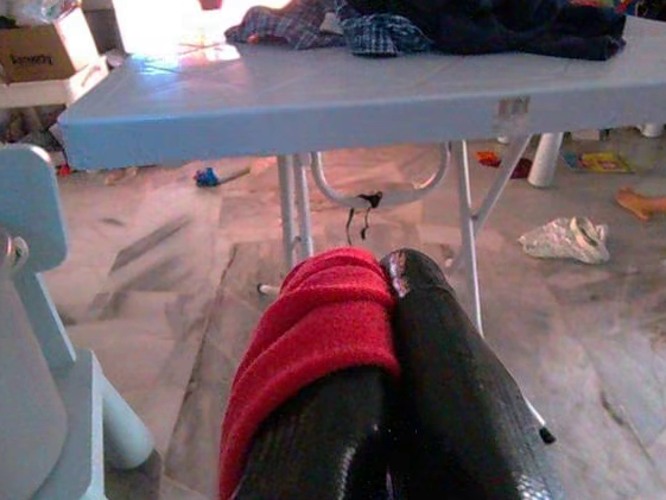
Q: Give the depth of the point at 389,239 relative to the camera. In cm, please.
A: 150.7 centimetres.
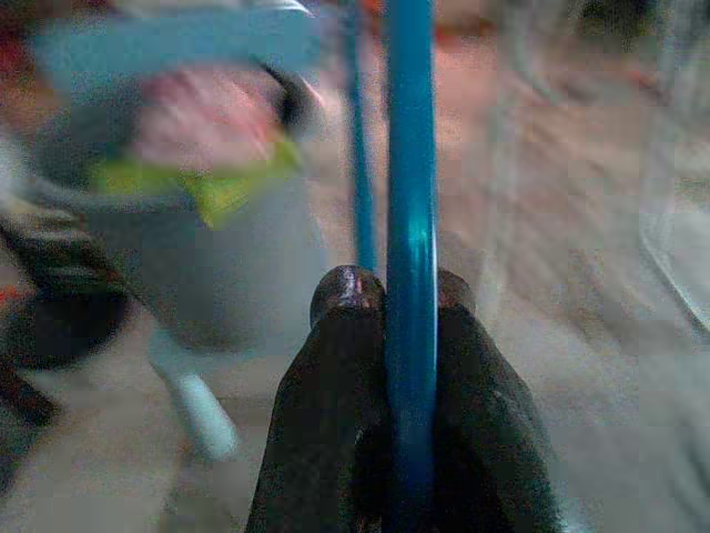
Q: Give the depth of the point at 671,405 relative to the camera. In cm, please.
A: 83.2 centimetres.
